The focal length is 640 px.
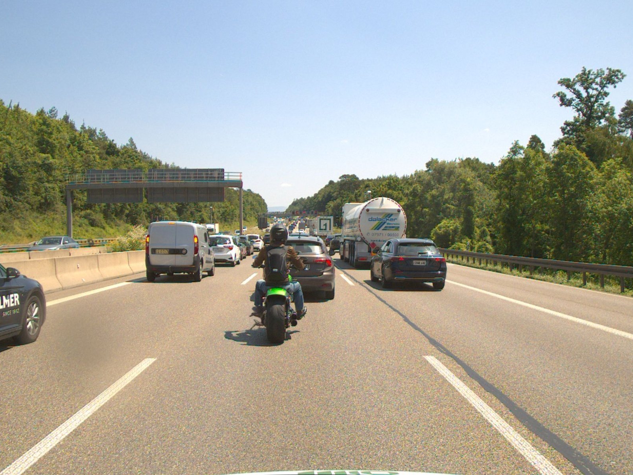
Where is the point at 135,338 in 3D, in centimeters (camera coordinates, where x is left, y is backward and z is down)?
(265, -932, 141)

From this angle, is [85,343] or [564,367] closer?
[564,367]

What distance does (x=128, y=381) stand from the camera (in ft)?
21.7

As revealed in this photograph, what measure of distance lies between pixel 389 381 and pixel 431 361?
124cm

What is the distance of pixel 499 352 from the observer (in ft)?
27.9

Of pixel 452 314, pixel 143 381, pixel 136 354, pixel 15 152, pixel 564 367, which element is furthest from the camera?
pixel 15 152

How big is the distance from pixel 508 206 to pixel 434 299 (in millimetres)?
47964

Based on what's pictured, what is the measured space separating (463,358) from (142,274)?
17955 mm

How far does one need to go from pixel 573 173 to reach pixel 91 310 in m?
43.7

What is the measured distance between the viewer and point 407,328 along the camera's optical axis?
420 inches

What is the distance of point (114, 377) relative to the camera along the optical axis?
267 inches

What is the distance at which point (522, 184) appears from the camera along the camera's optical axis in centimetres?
5278

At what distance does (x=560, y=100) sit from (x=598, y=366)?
2667 inches

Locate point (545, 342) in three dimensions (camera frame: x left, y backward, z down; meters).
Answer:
(-3.35, -9.35, 1.47)

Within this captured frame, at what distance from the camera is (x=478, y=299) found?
15896 millimetres

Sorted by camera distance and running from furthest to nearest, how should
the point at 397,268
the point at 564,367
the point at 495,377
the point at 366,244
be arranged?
the point at 366,244 > the point at 397,268 > the point at 564,367 > the point at 495,377

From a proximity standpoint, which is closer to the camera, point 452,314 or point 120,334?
point 120,334

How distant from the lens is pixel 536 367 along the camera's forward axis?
24.9 ft

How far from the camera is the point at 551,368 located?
7.52m

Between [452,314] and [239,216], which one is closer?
[452,314]

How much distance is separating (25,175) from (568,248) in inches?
2491

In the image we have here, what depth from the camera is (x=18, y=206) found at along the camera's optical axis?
73.6 meters

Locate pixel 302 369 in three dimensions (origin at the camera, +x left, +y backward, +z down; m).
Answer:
(0.17, -7.44, 1.47)
